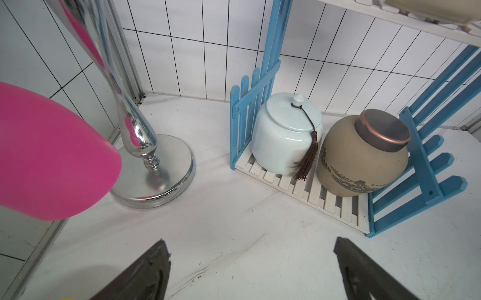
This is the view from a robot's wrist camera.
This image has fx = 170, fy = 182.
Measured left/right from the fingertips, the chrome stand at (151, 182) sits 0.17 m left.
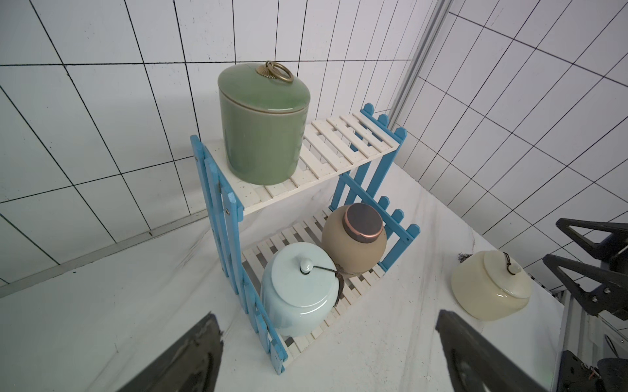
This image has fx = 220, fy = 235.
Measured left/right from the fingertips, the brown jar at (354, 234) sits 0.05 m right.
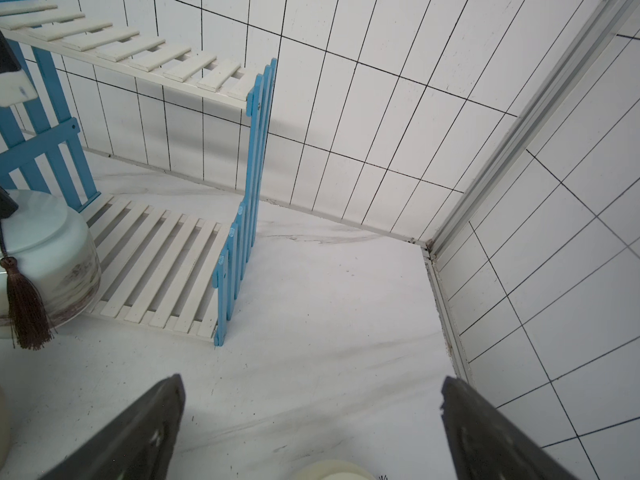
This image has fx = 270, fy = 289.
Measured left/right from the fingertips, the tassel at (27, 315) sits 0.28 m left.
